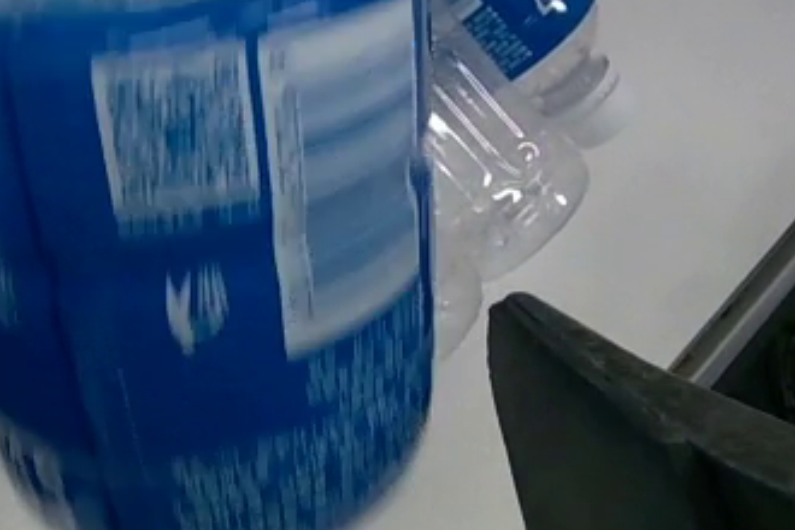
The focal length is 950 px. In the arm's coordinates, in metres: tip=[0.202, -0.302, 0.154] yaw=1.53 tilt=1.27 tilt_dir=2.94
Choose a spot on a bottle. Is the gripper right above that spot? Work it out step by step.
Bottle: at (511, 1)
Where the gripper would land: (19, 413)
Error right in the picture ≈ 0.147 m
Error up in the picture ≈ 0.143 m
Picture right, in the arm's axes = (cos(yaw), sin(yaw)) = (cos(1.53), sin(1.53)) = (0.041, 0.999)
Picture up, in the arm's axes = (-sin(yaw), cos(yaw)) = (-0.999, 0.041)
Move = error right × picture right + error up × picture up = 0.147 × (0.041, 0.999) + 0.143 × (-0.999, 0.041) = (-0.137, 0.153) m
Goal = tip + move = (0.202, -0.302) + (-0.137, 0.153) = (0.065, -0.149) m
Distance to move = √((-0.137)² + 0.153²) = 0.205 m
Lined up (within 0.02 m)? 0.205 ≥ 0.02, so no
